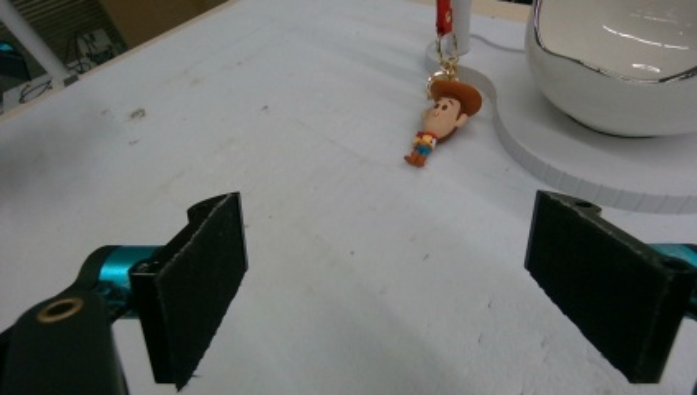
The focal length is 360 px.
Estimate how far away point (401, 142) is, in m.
0.276
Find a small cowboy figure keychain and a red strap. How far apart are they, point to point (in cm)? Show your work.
Small cowboy figure keychain: at (456, 96), depth ≈ 26.0 cm
Red strap: at (446, 30), depth ≈ 27.9 cm
Difference in the image plane ≈ 5.7 cm
Depth difference = 27.9 - 26.0 = 1.9 cm
Distance = √(difference in the image plane² + depth difference²) = √(5.7² + 1.9²) = 6.0 cm
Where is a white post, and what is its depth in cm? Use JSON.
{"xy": [20, 32], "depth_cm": 160.4}
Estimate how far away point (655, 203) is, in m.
0.195
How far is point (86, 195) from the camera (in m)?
0.307
